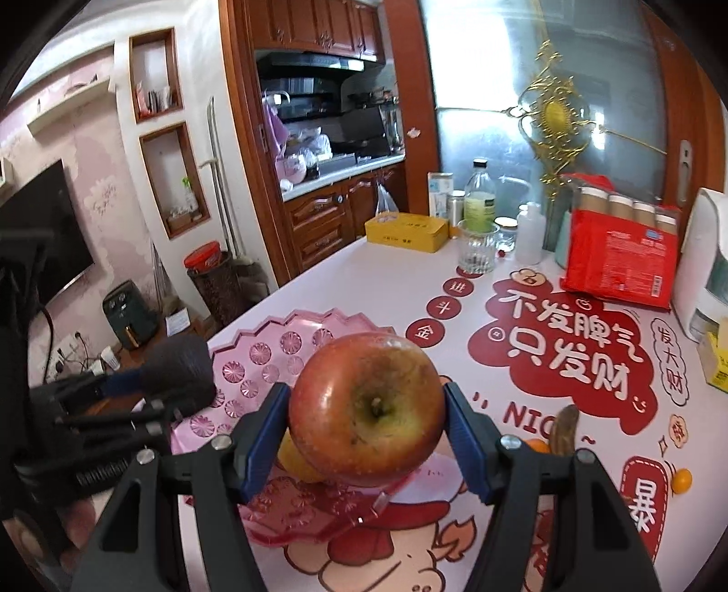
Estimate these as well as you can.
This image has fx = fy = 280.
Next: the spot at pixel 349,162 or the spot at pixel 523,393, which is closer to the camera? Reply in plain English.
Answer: The spot at pixel 523,393 is closest.
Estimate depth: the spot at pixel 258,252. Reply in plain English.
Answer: 54.0 inches or so.
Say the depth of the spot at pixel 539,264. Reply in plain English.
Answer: Somewhere near 20.3 inches.
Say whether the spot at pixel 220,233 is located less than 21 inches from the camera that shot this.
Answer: No
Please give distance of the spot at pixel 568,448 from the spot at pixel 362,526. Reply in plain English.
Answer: 8.3 inches
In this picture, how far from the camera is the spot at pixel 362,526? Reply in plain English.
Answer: It's roughly 7.9 inches from the lens.
